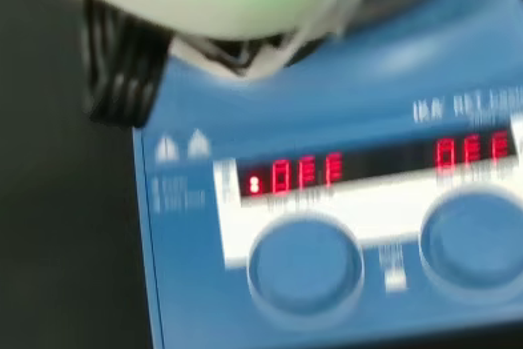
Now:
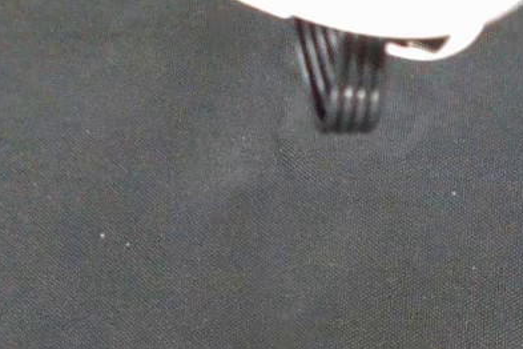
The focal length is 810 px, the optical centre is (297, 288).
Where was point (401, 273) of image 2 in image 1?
out of view
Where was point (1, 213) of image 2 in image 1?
out of view
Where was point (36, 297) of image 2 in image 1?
out of view
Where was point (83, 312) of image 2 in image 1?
out of view
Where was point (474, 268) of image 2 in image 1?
out of view
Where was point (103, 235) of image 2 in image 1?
out of view
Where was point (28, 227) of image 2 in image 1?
out of view
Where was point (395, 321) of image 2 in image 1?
out of view
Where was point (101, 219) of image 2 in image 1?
out of view
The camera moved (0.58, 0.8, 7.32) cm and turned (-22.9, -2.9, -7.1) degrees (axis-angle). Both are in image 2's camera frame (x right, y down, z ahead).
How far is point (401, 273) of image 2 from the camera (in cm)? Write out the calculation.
Match in image 1: out of view, so can't triangulate
Estimated depth ~ 20.1 cm
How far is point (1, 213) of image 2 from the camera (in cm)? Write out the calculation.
Match in image 1: out of view, so can't triangulate
Estimated depth ~ 21.3 cm
